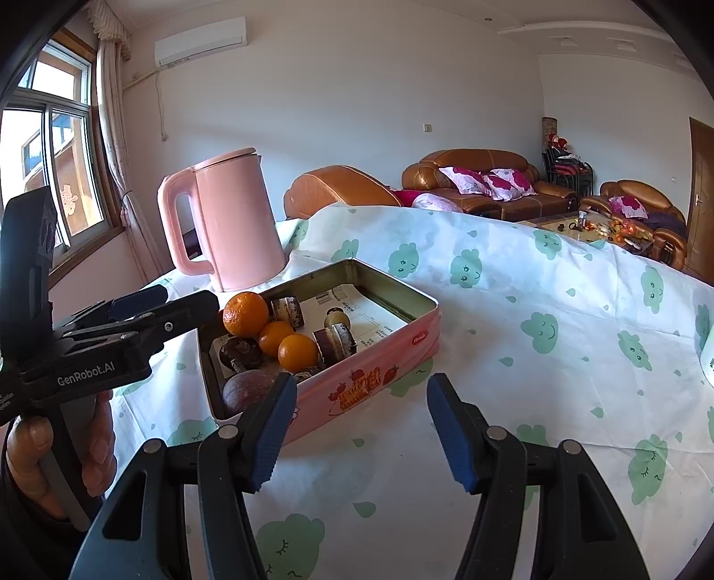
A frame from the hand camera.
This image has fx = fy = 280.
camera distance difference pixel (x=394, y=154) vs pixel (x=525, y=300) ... 208.3 centimetres.
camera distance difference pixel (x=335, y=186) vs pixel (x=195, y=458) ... 118.7 centimetres.
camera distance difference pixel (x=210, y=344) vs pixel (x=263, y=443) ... 19.2 centimetres.
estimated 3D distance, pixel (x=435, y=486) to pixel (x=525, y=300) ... 24.6 centimetres.
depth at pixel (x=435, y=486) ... 13.9 centimetres.
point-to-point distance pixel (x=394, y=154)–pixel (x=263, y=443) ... 279.3 centimetres.
